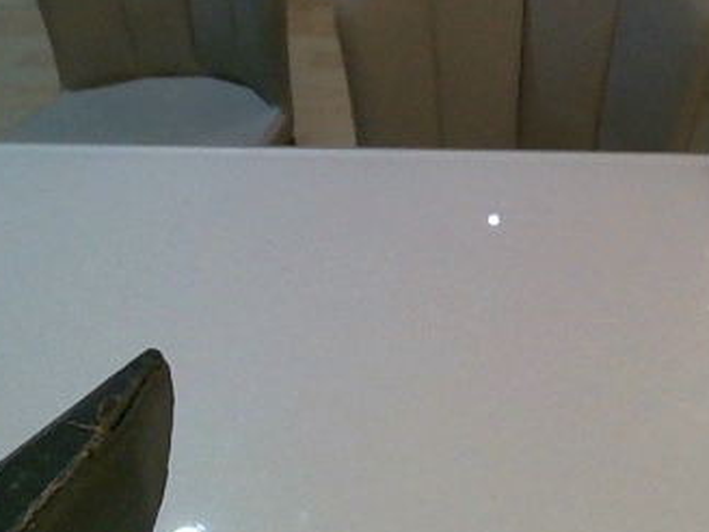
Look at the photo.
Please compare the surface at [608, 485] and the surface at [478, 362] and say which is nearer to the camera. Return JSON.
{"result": "surface at [608, 485]"}

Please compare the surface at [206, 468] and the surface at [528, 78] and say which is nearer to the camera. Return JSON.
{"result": "surface at [206, 468]"}

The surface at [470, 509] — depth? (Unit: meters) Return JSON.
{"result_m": 0.514}

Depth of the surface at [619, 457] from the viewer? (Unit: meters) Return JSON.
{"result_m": 0.533}

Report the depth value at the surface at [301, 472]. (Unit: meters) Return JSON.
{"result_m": 0.547}

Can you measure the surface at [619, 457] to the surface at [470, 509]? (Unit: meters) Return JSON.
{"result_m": 0.101}

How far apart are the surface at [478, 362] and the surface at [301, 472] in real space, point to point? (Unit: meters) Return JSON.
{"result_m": 0.147}

